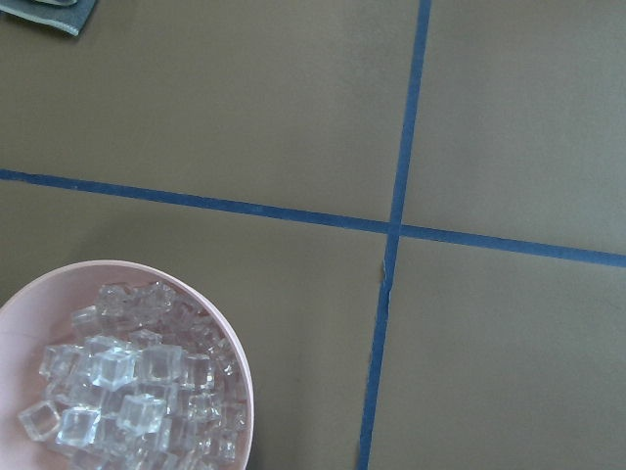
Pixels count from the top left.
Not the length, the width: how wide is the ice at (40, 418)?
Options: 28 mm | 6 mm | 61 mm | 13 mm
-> 28 mm
